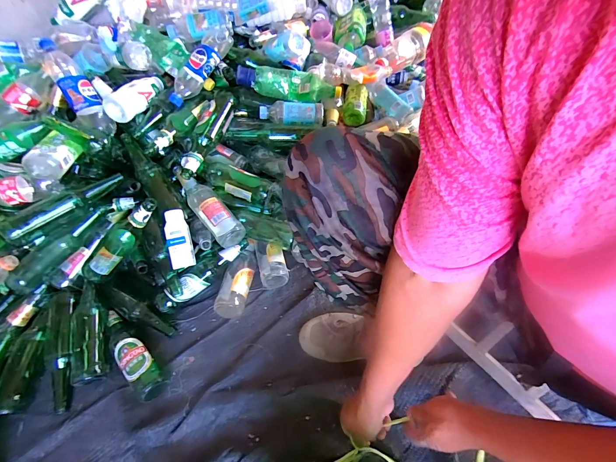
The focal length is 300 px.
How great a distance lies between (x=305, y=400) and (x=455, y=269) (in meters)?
0.486

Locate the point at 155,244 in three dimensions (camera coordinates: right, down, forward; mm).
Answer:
(-384, 35, 764)

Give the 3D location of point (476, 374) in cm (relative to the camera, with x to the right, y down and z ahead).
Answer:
(35.2, 29.9, 63.6)

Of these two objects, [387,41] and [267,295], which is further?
[387,41]

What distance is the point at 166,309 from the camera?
28.87 inches

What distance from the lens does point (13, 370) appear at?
656mm

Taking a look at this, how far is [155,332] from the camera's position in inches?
28.49

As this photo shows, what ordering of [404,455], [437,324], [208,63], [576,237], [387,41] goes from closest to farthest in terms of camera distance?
[576,237]
[437,324]
[404,455]
[208,63]
[387,41]

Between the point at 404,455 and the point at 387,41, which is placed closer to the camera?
the point at 404,455

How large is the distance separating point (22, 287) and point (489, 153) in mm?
929

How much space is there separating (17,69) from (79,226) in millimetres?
443

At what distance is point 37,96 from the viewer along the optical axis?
75.0cm

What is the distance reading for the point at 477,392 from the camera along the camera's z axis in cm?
62.5

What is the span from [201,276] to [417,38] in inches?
37.64

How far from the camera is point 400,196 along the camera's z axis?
1.110ft

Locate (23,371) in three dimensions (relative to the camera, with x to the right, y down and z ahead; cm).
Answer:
(-61.6, 30.4, 65.9)

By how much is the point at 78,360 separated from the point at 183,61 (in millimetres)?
746

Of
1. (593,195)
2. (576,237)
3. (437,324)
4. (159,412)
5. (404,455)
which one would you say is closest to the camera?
(593,195)

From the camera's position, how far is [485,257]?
279mm

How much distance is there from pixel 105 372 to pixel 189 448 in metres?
0.242

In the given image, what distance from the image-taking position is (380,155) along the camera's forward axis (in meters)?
0.335

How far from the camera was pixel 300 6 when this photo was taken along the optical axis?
3.023 ft

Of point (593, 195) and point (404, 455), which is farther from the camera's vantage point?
point (404, 455)
